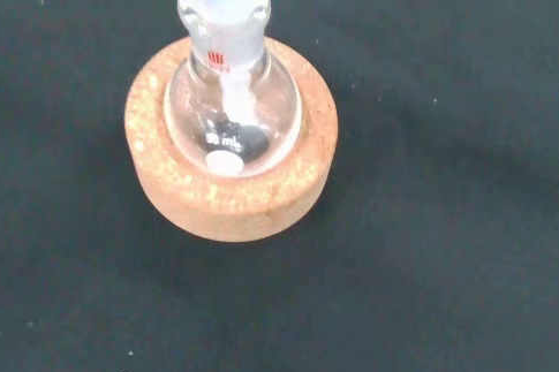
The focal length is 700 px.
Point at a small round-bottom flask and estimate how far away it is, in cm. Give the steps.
Pixel: (233, 99)
Edges: (166, 91), (295, 84)
Size in pixels = √((295 − 166)² + (91 − 84)²) = 129 px
True size ≈ 4.6 cm
Distance = focal length × true size ÷ size in pixels = 700 × 4.6 ÷ 129 = 25.0 cm
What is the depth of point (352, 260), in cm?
28.1
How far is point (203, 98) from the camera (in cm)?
23.7
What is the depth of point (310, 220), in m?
0.285
